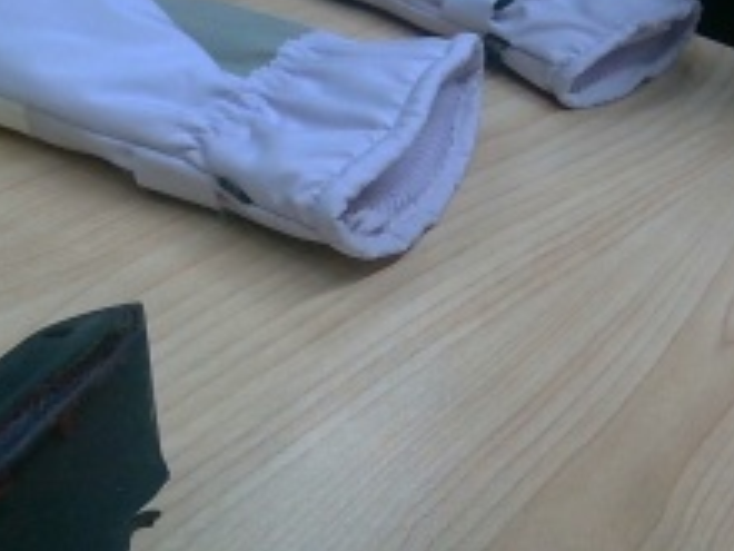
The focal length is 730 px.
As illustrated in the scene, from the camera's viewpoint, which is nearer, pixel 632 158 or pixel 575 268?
pixel 575 268

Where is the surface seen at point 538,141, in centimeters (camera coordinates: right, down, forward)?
(6.7, -5.1, 27.9)

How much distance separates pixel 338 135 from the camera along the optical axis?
20.0 cm

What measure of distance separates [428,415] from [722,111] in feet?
0.776

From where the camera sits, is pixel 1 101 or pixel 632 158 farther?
pixel 632 158

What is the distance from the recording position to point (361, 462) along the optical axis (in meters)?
0.153

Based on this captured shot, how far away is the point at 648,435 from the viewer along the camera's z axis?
0.165m

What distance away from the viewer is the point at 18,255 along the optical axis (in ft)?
0.649

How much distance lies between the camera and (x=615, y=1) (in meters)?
0.313

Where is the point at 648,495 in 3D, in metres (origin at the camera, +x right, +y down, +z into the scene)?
(0.062, 0.048, 0.151)

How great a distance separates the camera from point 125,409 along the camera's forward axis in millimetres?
83

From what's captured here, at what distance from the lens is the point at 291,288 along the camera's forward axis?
0.197 meters

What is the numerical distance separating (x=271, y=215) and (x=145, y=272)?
0.123 feet

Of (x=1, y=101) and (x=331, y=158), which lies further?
(x=1, y=101)

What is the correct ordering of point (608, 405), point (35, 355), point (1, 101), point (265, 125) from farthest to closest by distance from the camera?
point (1, 101) > point (265, 125) > point (608, 405) > point (35, 355)

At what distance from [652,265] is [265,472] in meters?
0.138

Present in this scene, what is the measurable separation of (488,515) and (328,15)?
28.3cm

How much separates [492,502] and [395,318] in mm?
59

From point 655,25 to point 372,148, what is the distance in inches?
7.11

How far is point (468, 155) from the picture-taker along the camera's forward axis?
239 millimetres

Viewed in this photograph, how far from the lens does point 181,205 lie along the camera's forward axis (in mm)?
224

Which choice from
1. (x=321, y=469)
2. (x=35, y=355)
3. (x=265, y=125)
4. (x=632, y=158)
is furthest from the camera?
(x=632, y=158)

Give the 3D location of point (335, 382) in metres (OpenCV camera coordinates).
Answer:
(-0.007, 0.025, 0.171)
